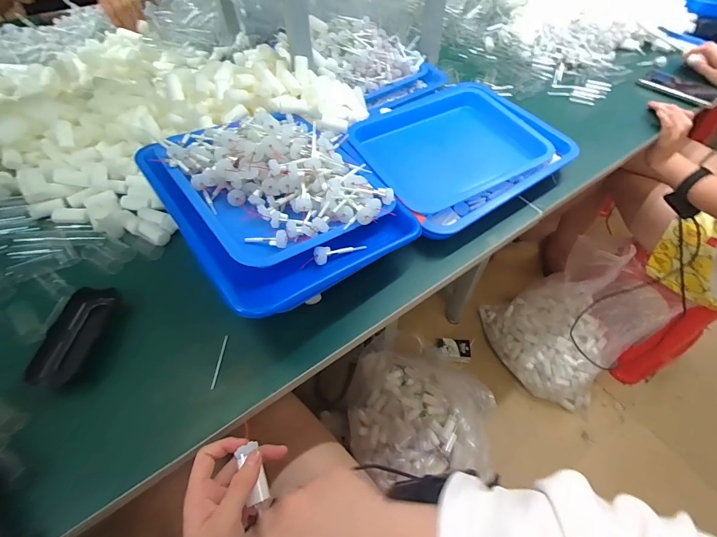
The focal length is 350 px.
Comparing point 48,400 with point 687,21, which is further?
point 687,21

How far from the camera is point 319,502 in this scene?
24.0cm

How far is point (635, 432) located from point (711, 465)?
804 millimetres

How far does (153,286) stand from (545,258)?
1228 mm

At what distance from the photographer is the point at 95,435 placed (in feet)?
1.223

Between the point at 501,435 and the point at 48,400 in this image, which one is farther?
the point at 501,435

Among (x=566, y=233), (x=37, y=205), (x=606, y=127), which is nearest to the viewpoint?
(x=37, y=205)

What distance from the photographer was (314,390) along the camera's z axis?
97.3 centimetres

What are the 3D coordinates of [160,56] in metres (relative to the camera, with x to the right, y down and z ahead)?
(-0.407, -0.439, 0.744)

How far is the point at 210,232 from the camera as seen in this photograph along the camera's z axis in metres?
0.403

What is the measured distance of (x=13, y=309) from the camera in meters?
0.416

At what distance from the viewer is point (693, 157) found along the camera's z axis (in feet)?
2.534

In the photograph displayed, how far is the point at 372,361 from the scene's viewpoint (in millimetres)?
816

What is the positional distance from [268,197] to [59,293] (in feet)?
0.838

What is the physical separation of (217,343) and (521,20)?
104.0 centimetres

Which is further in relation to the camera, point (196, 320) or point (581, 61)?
point (581, 61)

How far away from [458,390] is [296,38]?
77.6 centimetres

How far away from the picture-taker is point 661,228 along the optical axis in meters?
0.811

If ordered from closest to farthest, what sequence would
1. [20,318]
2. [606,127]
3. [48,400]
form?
1. [48,400]
2. [20,318]
3. [606,127]

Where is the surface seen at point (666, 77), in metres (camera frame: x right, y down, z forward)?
(0.721, -0.448, 0.768)

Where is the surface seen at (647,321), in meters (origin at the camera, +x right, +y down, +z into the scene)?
(0.763, 0.139, 0.881)

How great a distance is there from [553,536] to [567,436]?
38.98 inches

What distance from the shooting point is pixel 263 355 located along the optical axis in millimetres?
441
